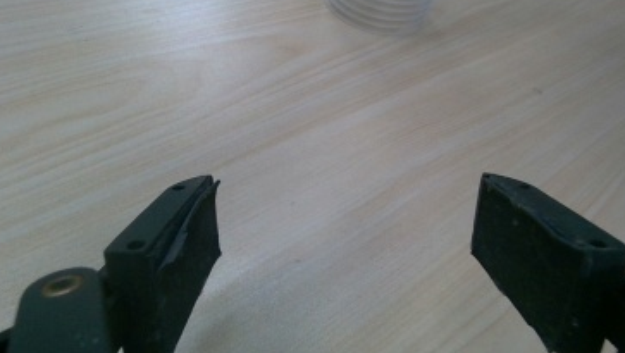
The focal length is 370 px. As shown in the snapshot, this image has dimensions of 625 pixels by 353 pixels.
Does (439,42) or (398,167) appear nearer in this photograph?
(398,167)

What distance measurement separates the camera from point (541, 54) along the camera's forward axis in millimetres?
252

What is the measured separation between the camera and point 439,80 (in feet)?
0.709

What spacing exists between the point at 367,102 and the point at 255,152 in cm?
6.8

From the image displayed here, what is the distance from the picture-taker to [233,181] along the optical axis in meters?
0.153

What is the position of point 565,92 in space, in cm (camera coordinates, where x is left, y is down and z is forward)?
(-15.8, -5.3, 23.3)

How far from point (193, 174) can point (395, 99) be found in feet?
0.368

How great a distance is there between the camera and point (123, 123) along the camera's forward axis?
16.0cm

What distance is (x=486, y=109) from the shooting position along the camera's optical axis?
20.9 cm

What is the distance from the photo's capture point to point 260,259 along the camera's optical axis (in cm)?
13.7

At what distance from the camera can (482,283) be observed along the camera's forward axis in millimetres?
148

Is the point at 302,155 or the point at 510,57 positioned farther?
the point at 510,57

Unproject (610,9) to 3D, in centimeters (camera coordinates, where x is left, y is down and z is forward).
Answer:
(-24.9, -14.0, 31.1)

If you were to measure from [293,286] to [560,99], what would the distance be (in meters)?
0.203

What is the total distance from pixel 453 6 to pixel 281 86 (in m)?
0.160

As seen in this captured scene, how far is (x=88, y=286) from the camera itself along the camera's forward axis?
61 millimetres

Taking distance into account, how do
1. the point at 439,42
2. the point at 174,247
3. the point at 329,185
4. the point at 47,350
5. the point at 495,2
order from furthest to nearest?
the point at 495,2
the point at 439,42
the point at 329,185
the point at 174,247
the point at 47,350

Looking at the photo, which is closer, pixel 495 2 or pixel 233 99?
pixel 233 99

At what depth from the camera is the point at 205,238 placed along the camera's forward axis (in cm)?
8.8

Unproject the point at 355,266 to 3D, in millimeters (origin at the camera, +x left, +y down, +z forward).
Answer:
(-16, 34, 143)

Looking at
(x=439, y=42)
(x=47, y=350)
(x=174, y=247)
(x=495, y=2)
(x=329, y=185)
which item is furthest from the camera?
(x=495, y=2)

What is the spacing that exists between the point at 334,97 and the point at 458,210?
82 mm

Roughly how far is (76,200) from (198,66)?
0.087 m
